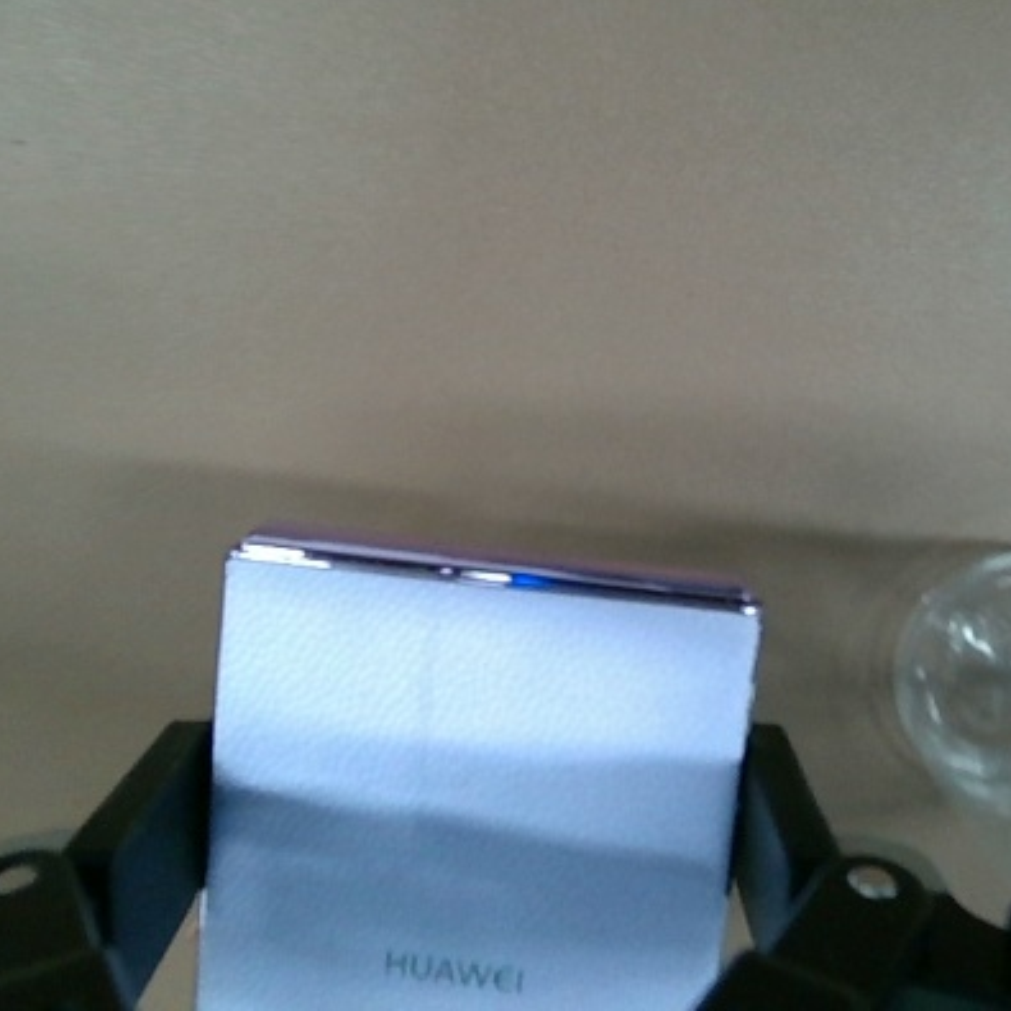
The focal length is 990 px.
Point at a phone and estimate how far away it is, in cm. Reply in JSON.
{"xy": [477, 756], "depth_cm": 13.4}
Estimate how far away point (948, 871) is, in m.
0.241
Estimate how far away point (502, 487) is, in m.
0.215
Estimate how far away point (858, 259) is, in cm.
21.7
